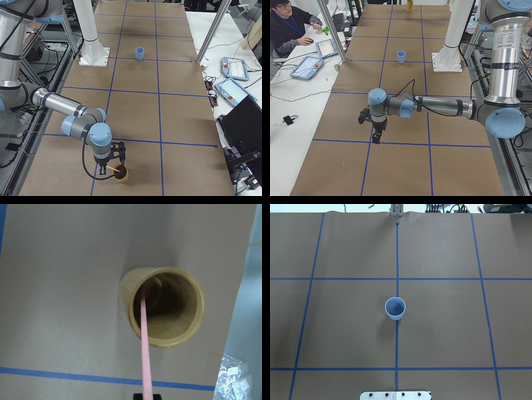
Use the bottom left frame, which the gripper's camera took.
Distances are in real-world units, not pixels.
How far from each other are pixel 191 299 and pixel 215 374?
0.706ft

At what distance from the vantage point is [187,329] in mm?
210

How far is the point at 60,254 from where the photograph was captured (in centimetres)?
28.8

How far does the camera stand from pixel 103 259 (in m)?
0.300

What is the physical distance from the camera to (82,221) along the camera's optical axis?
287mm

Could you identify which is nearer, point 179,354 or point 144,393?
point 144,393

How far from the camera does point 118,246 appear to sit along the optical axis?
301mm

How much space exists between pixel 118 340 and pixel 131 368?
2.21 inches

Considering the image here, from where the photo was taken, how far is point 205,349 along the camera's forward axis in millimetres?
349

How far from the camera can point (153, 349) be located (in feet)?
1.089

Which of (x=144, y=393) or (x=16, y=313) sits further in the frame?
(x=16, y=313)

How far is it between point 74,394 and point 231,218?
40.2 cm

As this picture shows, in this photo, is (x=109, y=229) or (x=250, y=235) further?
(x=250, y=235)

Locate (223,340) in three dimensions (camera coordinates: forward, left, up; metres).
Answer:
(0.353, -0.173, -0.073)

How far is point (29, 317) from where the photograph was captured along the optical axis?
291 mm

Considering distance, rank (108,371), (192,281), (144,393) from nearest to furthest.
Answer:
(144,393), (192,281), (108,371)

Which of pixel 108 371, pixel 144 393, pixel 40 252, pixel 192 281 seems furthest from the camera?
pixel 108 371

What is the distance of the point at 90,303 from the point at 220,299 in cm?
22.9

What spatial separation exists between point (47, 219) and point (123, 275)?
140mm

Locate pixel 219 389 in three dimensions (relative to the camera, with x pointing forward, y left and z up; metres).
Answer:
(1.388, -0.645, -0.647)

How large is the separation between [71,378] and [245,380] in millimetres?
1544

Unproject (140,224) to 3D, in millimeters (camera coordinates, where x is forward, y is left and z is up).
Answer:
(302, -15, 124)

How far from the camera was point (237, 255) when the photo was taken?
0.337 meters
